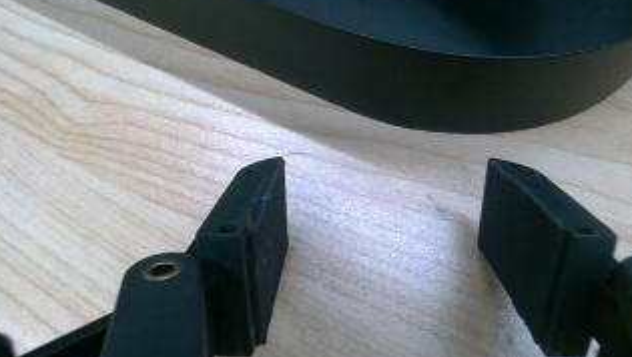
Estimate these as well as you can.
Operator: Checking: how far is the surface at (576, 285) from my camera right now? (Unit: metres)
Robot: 0.066 metres
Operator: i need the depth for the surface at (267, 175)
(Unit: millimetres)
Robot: 89 millimetres
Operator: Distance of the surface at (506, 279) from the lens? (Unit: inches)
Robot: 3.5 inches
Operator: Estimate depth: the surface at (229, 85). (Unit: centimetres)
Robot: 13.6 centimetres
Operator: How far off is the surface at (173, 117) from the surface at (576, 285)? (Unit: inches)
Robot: 4.4 inches
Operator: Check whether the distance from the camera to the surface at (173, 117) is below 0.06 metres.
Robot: No
